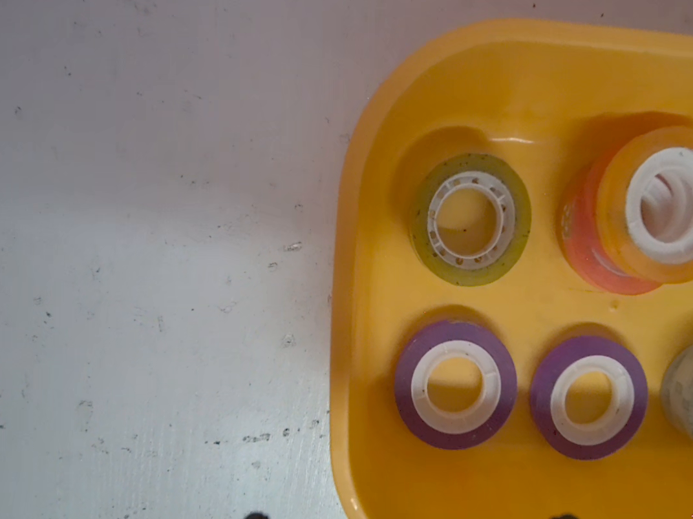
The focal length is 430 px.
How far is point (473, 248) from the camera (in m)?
0.188
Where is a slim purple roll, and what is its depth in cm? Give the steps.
Pixel: (441, 332)
Opposite edges: (455, 321), (455, 449)
Size in the image = 449 - 321 = 128 px
Actual size ~ 5.4 cm
Distance = focal length * actual size / size in the image = 430 * 5.4 / 128 = 18.1 cm
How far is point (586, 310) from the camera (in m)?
0.199
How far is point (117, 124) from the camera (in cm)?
17.2
